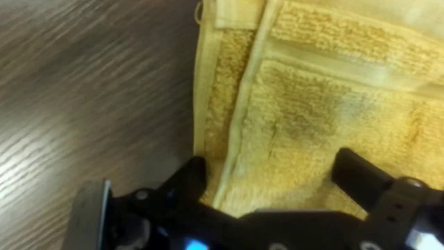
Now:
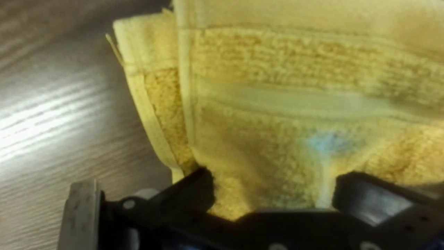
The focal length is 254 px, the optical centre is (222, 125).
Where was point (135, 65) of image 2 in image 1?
moved
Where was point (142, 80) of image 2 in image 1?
moved
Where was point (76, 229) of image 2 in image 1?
on the gripper
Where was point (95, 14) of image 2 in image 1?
out of view
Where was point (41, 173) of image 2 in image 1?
out of view
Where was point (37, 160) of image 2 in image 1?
out of view
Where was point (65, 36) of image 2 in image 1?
out of view
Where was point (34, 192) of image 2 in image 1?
out of view
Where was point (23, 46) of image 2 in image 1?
out of view
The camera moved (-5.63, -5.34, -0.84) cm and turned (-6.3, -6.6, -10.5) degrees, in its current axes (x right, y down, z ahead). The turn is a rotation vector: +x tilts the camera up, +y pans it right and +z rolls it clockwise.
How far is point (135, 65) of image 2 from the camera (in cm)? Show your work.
In image 1: it moved, so can't triangulate
Estimated depth: about 10.8 cm
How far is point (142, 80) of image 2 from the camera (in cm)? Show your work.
In image 1: it moved, so can't triangulate
Estimated depth: about 11.1 cm
